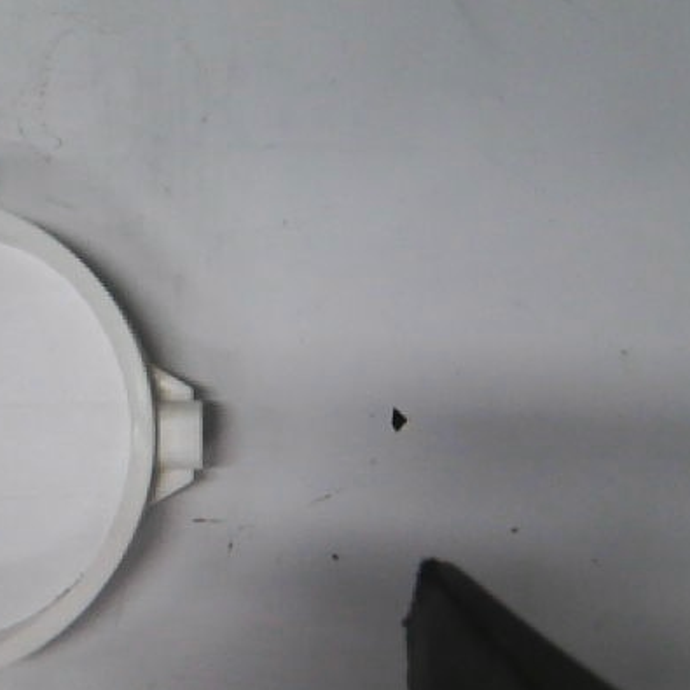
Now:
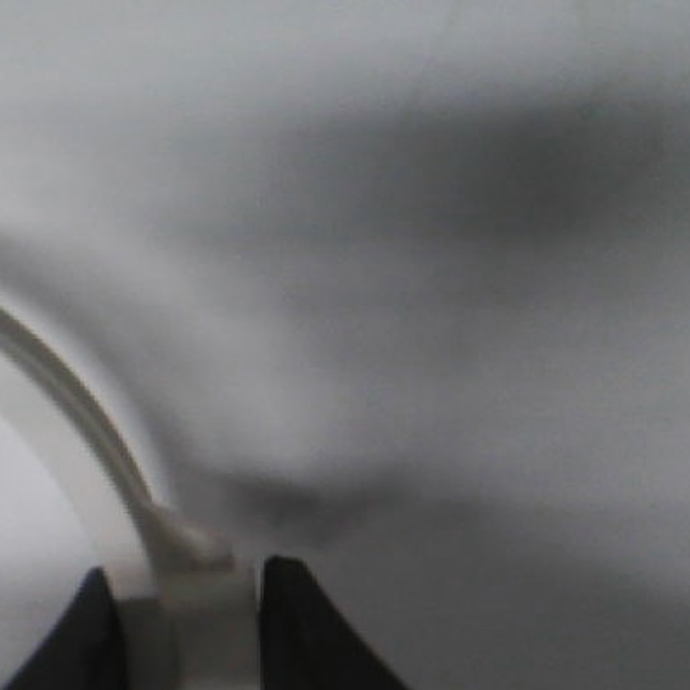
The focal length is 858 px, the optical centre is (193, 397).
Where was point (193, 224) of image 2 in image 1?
out of view
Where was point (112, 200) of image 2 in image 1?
out of view
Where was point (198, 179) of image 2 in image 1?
out of view
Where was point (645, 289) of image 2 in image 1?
out of view
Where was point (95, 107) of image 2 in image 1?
out of view
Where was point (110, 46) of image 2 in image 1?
out of view
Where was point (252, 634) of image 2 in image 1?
on the gripper
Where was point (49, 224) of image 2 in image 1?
out of view
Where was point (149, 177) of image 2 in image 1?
out of view
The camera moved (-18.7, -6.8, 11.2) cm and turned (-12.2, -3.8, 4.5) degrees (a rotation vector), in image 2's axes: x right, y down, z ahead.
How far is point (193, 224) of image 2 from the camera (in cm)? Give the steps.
Same point in image 1: out of view, so can't triangulate
Estimated depth ≈ 12.9 cm
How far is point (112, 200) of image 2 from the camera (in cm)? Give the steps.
Same point in image 1: out of view, so can't triangulate
Estimated depth ≈ 13.0 cm
